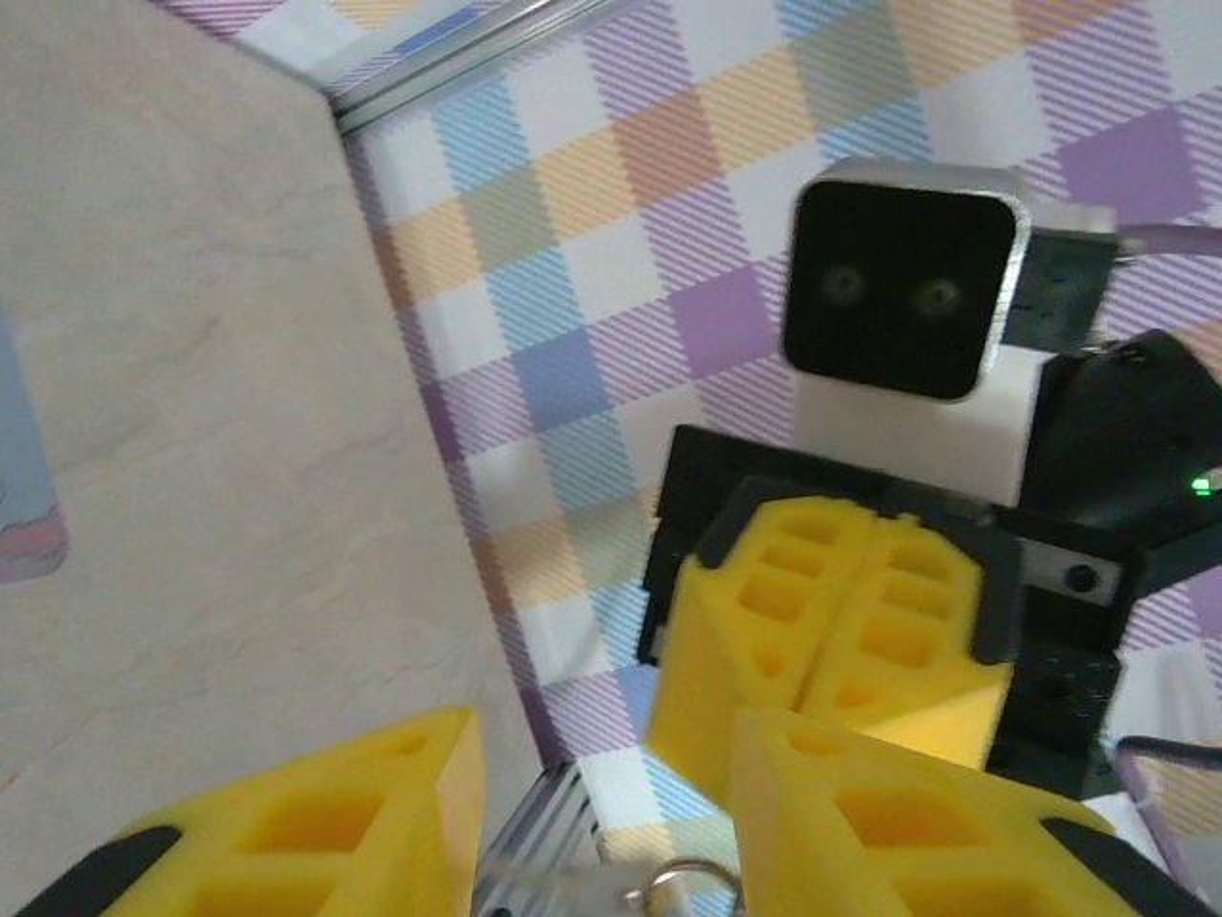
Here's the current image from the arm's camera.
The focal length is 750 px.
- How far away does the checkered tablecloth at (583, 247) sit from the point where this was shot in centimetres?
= 75.4
